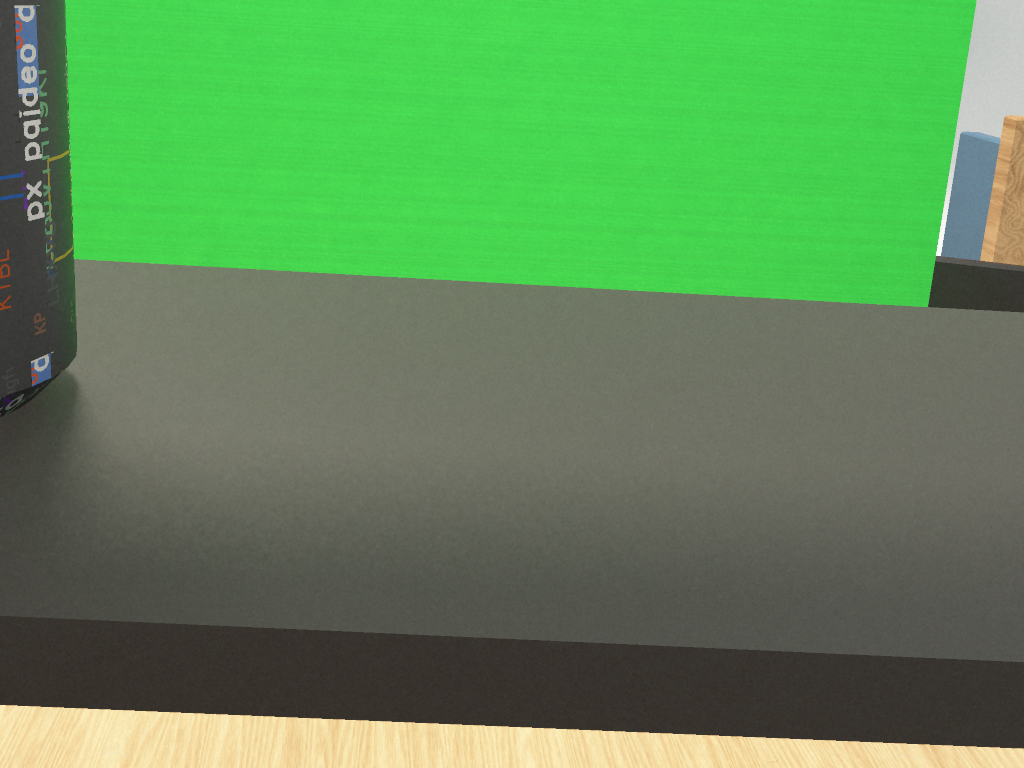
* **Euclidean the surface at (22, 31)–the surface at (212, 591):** 91 millimeters
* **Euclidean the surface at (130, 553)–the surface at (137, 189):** 737 millimeters
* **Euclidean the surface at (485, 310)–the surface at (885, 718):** 160 millimeters
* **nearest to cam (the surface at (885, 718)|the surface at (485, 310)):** the surface at (885, 718)
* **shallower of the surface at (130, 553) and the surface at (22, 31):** the surface at (130, 553)
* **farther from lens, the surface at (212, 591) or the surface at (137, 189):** the surface at (137, 189)
